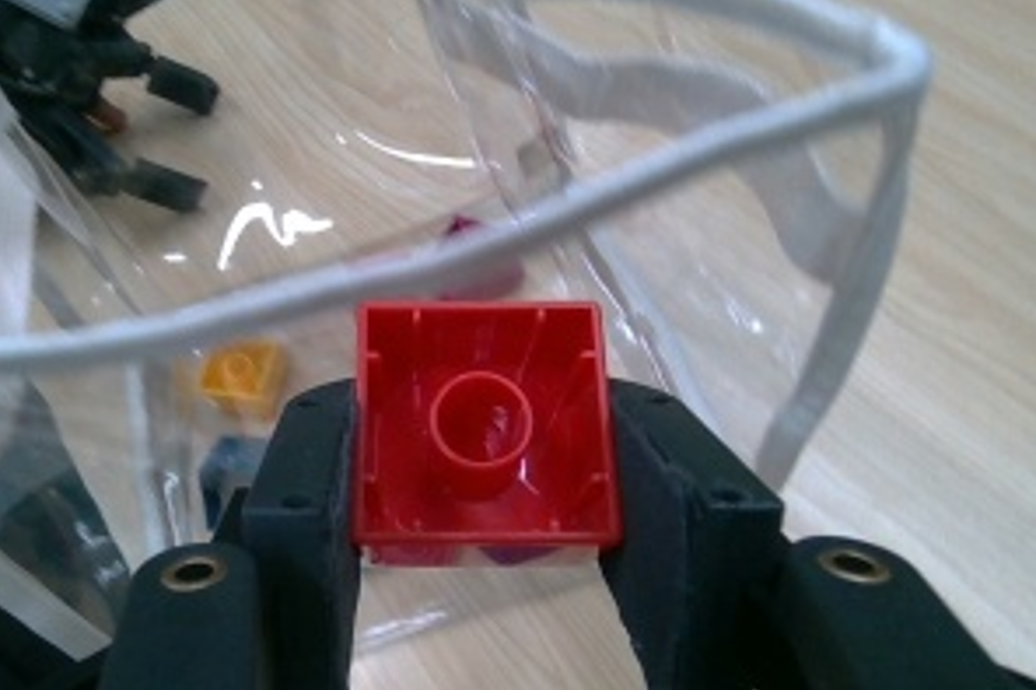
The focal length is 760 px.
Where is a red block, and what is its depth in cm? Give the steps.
Location: (481, 485)
Edges: (486, 306), (486, 562)
Size in the image = 562 − 306 = 256 px
True size ≈ 3.4 cm
Depth = focal length × true size ÷ size in the image = 760 × 3.4 ÷ 256 = 10.1 cm
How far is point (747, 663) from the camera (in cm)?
7.7
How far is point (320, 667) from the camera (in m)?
0.077
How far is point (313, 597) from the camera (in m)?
0.075
